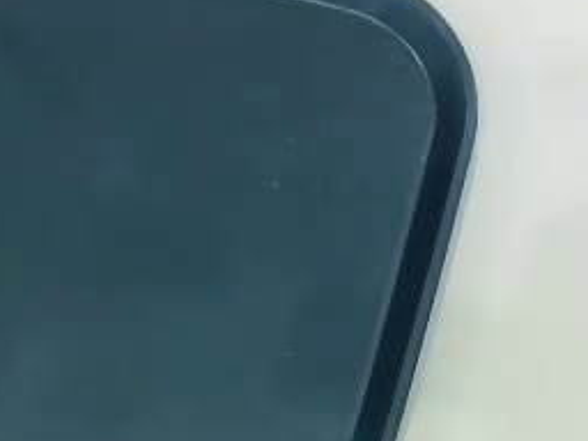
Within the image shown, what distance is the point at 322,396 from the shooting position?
0.295 metres

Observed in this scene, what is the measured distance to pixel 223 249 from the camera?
1.012 feet

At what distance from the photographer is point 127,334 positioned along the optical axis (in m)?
0.300

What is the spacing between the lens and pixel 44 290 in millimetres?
305

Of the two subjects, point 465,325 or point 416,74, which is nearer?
point 465,325

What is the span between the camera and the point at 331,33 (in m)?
0.331

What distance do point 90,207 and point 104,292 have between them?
3.4cm

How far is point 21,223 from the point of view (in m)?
0.311

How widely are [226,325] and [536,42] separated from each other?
0.173 m

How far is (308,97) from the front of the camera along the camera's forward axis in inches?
12.73

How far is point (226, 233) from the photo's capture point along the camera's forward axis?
31.0cm

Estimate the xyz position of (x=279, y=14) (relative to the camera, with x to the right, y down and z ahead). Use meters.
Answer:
(-0.005, -0.084, 0.333)

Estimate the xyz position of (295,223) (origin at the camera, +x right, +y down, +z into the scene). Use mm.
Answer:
(1, 1, 311)

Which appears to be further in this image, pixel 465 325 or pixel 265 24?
pixel 265 24

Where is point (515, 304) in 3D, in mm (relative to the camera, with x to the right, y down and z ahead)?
(84, 30, 307)

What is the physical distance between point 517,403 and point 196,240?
0.135 metres

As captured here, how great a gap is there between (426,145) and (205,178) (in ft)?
0.280

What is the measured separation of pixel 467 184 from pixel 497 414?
8.8 cm

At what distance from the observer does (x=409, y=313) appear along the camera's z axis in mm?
294

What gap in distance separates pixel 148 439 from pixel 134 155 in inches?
4.28
